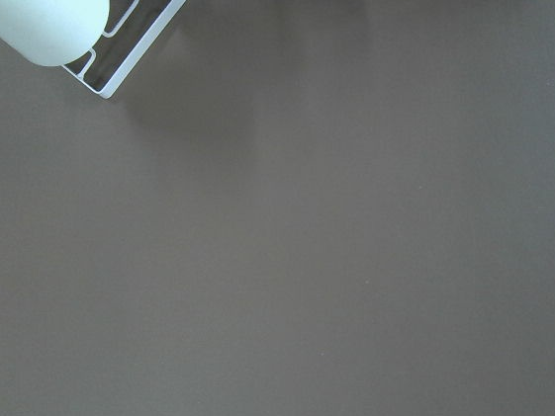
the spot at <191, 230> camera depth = 38 centimeters
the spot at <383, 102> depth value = 36 centimeters
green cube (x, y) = no green cube visible
